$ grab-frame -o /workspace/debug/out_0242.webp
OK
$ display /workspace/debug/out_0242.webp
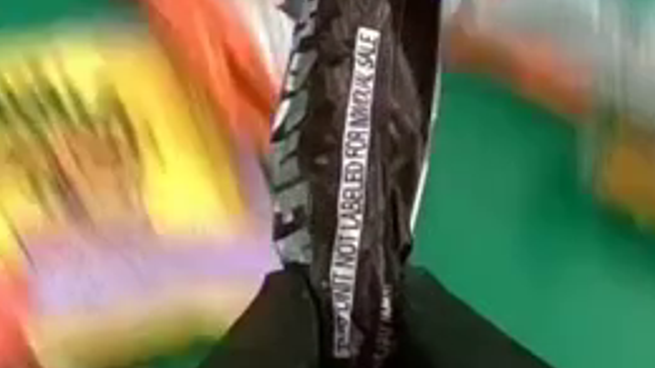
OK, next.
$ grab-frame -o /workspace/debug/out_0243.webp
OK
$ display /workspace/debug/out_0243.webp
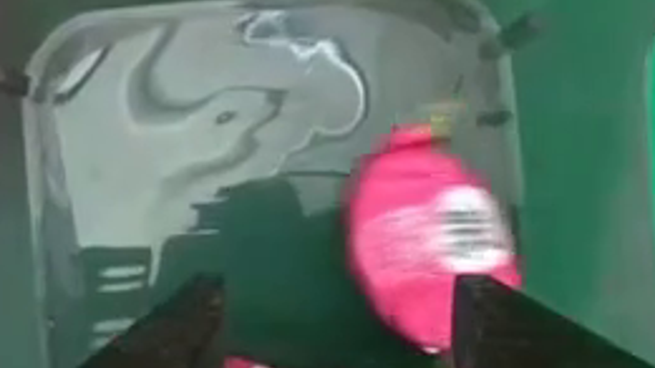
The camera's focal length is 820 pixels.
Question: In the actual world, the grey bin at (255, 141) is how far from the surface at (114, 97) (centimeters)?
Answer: 3.8 centimeters.

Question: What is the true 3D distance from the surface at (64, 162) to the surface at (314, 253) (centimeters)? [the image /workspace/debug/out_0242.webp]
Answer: 7.4 centimeters.

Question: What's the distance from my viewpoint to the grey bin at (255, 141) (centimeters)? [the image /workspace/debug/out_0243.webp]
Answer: 20.6 centimeters.

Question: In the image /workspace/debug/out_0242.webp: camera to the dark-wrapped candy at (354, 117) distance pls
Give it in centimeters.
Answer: 10.2 centimeters.

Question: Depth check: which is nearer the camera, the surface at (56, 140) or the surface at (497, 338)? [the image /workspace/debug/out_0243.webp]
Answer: The surface at (497, 338).

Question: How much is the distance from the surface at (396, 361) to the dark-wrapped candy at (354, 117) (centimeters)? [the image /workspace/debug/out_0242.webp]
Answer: 3.0 centimeters.

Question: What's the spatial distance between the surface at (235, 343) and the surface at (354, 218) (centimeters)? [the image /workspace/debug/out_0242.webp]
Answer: 2.4 centimeters.

